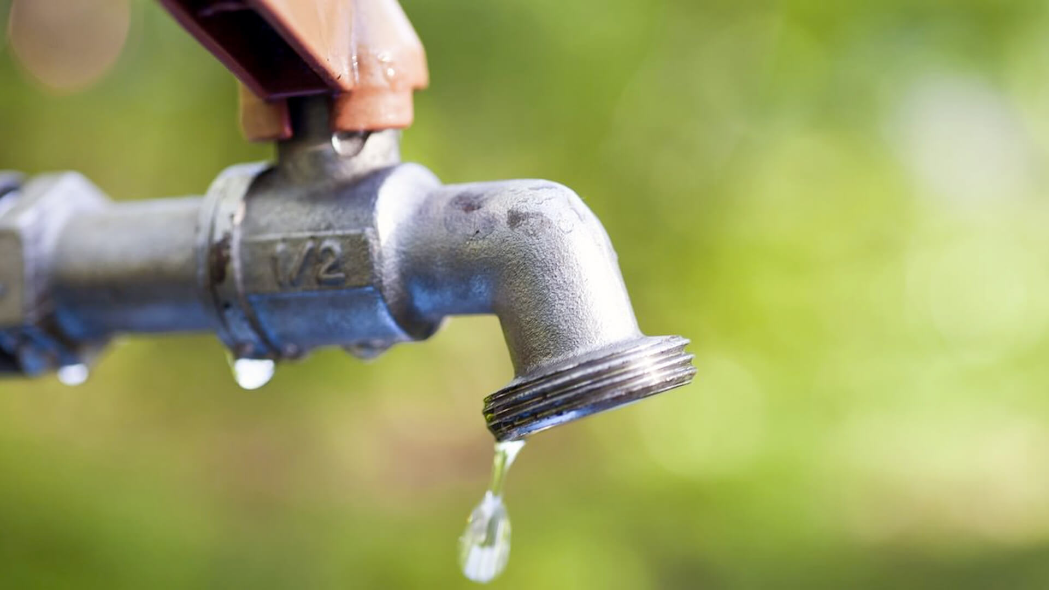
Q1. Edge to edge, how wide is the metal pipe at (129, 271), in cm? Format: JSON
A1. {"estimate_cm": 2}

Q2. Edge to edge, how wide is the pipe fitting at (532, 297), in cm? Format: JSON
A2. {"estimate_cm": 3}

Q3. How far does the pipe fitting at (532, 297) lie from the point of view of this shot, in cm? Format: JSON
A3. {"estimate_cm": 16}

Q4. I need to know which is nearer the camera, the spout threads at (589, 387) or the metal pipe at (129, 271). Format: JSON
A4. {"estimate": "spout threads"}

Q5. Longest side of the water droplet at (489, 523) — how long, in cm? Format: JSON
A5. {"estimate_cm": 2}

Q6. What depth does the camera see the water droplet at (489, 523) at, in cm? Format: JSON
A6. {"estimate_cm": 20}

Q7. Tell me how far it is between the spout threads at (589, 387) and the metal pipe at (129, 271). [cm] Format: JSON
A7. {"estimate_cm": 7}

